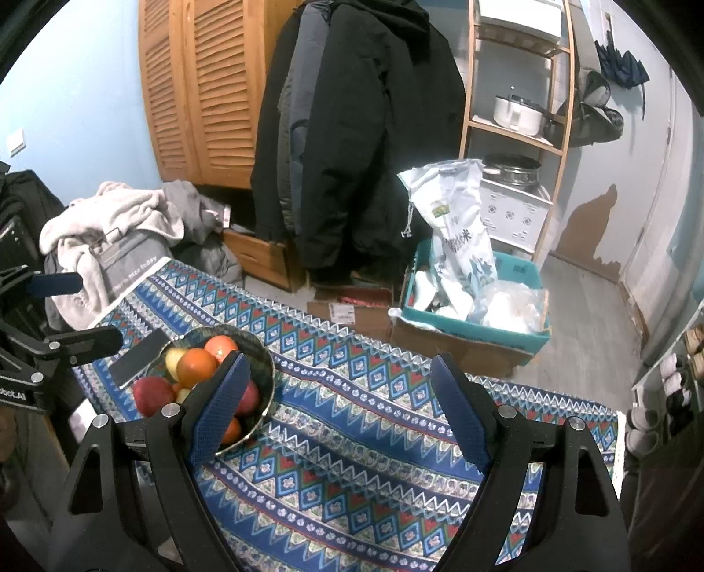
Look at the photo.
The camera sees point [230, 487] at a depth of 26.6 cm.
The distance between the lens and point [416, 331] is 56.5 cm.
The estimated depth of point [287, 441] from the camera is 31.3 cm.
